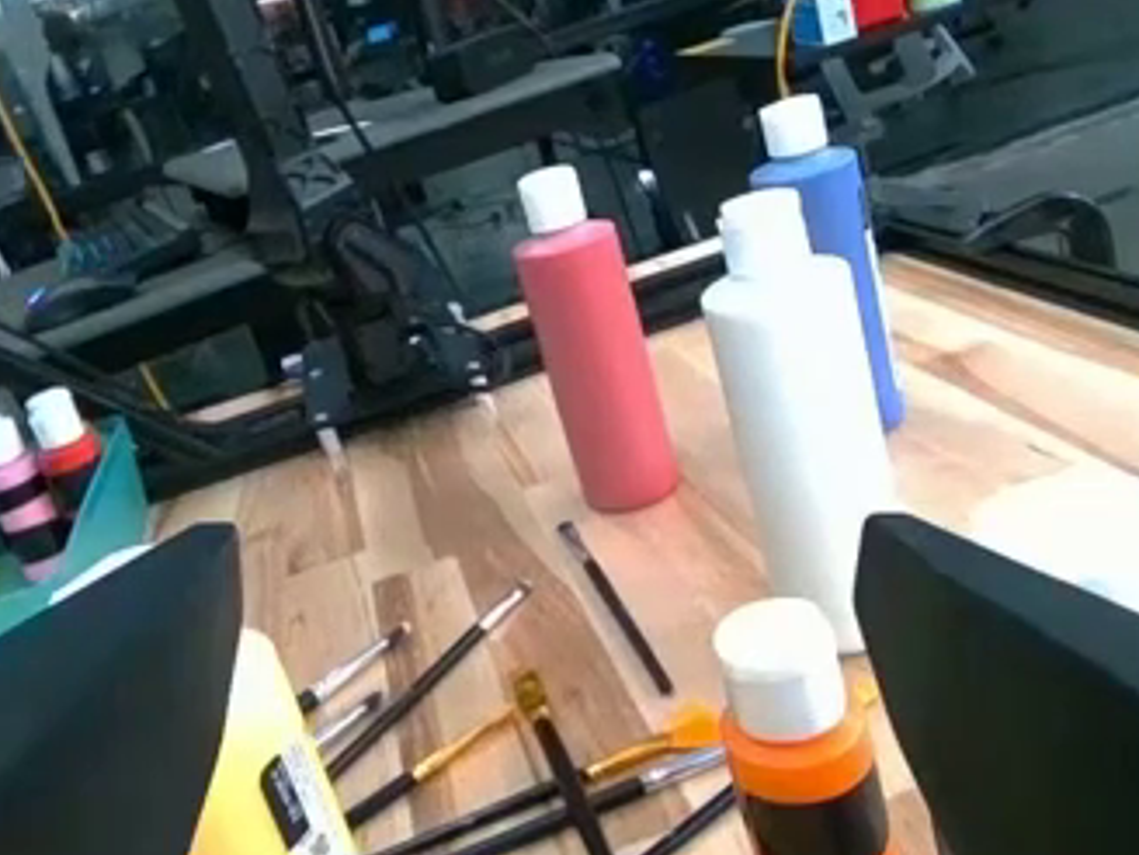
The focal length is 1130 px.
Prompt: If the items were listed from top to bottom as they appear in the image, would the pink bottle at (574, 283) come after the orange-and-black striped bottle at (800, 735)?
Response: No

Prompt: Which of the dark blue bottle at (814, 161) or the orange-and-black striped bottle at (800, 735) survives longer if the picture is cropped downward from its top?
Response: The orange-and-black striped bottle

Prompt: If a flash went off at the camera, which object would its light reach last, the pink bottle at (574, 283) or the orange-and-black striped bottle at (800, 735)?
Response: The pink bottle

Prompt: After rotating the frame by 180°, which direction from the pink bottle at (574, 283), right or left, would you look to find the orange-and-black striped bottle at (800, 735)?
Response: Left

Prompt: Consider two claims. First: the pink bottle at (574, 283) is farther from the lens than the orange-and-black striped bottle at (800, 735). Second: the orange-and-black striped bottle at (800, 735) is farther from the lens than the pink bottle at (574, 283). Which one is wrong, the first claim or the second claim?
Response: The second claim

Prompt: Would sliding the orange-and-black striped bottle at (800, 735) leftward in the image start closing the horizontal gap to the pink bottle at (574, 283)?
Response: Yes

